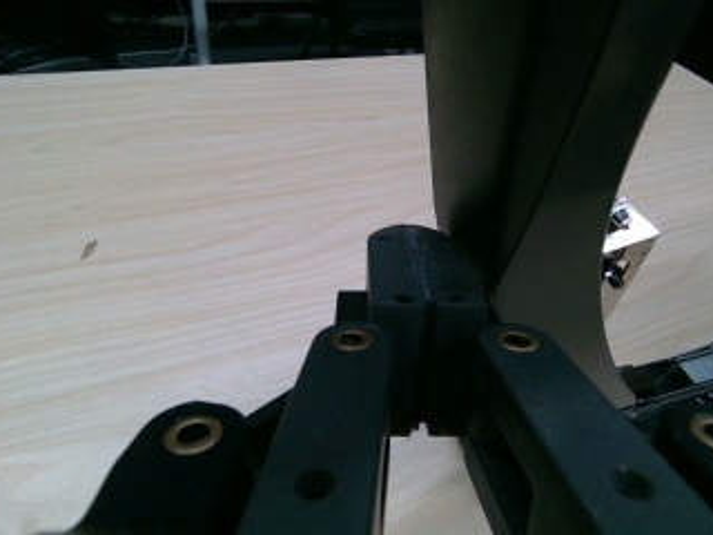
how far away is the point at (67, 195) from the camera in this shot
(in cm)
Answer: 31.0 cm
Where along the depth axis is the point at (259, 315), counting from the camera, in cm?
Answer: 26.4 cm
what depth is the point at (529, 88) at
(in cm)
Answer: 7.2 cm
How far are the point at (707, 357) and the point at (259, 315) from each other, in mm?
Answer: 226 mm
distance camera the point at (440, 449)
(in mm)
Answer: 224 mm
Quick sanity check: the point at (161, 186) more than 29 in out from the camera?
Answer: No
